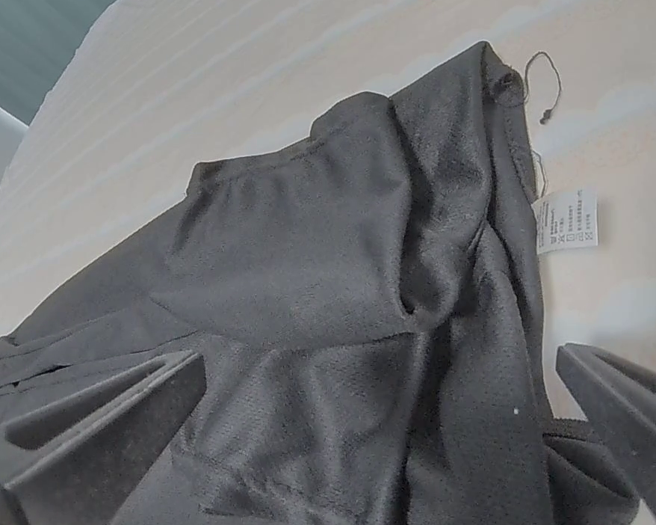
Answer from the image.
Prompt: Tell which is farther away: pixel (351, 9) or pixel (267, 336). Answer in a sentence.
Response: Pixel (351, 9) is farther.

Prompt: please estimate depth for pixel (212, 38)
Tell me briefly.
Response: Close to 0.377 meters.

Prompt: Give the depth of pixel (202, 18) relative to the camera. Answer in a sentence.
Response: I'd say 0.433 meters.

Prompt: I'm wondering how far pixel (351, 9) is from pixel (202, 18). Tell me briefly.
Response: Looks like 0.292 meters.

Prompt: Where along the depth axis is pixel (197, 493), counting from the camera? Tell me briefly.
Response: Estimated at 0.147 meters.

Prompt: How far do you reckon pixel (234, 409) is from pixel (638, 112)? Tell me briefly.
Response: Roughly 0.203 meters.

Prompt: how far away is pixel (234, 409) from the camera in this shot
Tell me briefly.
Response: 0.159 meters from the camera.

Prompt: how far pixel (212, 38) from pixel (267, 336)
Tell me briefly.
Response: Roughly 0.366 meters in a straight line.

